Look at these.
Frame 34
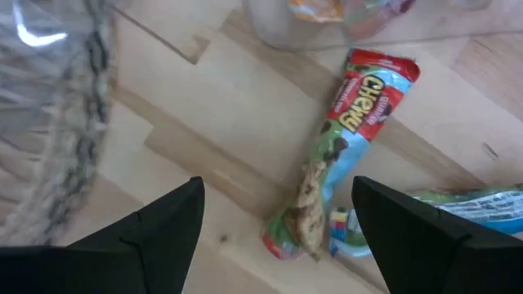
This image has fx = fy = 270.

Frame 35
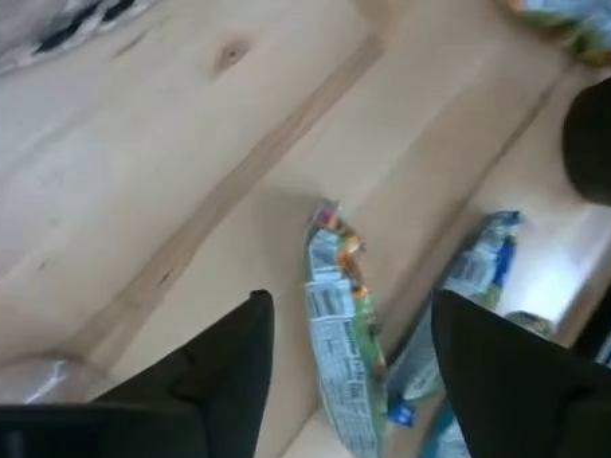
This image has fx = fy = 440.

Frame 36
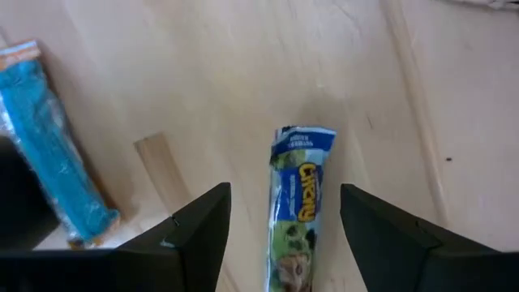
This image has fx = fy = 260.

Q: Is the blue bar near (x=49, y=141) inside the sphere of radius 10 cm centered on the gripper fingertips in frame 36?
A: no
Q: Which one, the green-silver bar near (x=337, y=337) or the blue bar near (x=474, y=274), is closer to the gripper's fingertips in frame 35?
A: the green-silver bar
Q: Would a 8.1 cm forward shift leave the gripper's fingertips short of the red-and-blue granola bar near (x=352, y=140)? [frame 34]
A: no
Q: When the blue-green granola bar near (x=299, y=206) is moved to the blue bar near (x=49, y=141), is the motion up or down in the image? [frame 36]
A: up
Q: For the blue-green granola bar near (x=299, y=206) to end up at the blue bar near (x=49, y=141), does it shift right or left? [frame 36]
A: left
